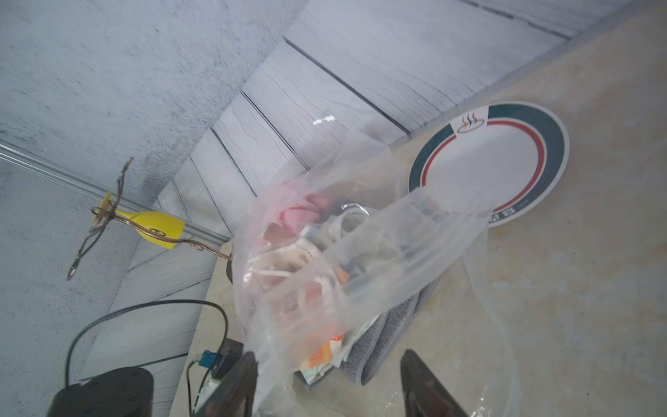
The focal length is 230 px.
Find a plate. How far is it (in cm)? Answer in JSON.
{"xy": [503, 146], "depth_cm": 28.9}
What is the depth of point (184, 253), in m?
0.758
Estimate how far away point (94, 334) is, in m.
0.587
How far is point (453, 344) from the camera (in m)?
0.254
